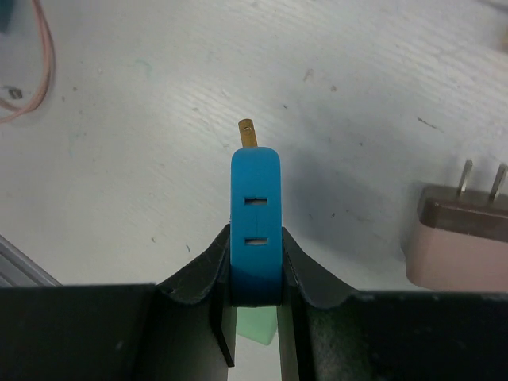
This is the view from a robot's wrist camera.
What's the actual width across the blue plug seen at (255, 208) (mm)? approx. 16 mm
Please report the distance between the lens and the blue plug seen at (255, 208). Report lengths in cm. approx. 10.2 cm
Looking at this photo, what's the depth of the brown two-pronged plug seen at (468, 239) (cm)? approx. 13.1 cm
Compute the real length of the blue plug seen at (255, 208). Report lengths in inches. approx. 2.0 in
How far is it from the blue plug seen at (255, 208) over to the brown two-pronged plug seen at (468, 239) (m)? approx. 0.096 m
